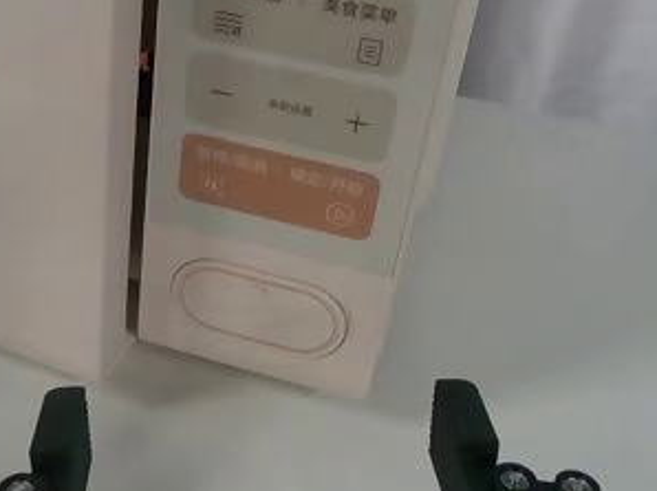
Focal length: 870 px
how long the button at (261, 311) in real life
Reply in plain English.
=> Looks like 0.056 m.
Depth estimate for the button at (261, 311), please. Reply in plain English.
=> Close to 0.275 m.
